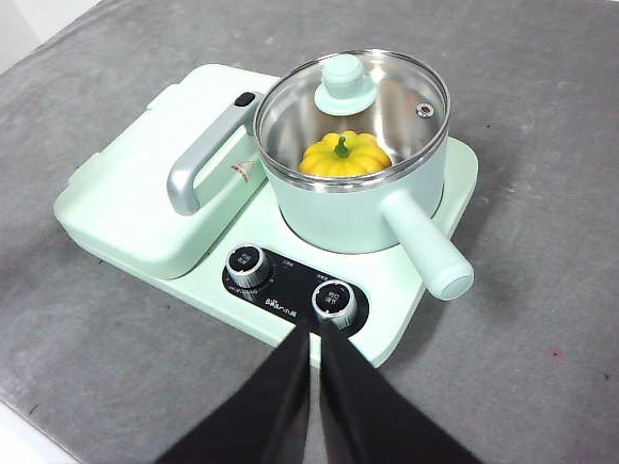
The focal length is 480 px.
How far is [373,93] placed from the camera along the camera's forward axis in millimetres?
353

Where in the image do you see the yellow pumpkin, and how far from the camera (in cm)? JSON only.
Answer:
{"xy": [345, 157], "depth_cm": 39.3}

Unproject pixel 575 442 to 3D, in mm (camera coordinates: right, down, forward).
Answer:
(188, 149, 343)

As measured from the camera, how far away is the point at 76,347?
466 millimetres

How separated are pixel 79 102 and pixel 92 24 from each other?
0.248 meters

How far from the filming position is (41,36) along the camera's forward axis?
144.3 cm

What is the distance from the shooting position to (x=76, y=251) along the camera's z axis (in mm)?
542

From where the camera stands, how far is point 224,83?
1.734ft

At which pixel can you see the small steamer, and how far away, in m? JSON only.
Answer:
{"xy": [358, 207], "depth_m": 0.354}

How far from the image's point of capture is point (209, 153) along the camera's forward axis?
0.419m

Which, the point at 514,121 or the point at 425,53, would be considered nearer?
the point at 514,121

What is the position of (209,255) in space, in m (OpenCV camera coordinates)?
(-0.089, 0.021, 0.430)

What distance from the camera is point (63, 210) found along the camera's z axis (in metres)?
0.455

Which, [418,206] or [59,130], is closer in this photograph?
[418,206]

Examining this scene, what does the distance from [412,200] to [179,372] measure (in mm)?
253

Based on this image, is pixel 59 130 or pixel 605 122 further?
pixel 59 130

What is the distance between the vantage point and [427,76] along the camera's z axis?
1.203 feet

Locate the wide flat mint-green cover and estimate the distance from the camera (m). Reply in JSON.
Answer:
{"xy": [144, 195], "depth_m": 0.442}

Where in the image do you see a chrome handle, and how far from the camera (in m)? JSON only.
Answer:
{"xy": [202, 157], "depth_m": 0.414}

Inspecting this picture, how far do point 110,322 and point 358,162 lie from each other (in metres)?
0.289

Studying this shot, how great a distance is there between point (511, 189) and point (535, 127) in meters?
0.096

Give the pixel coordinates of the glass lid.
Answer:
[360,100]
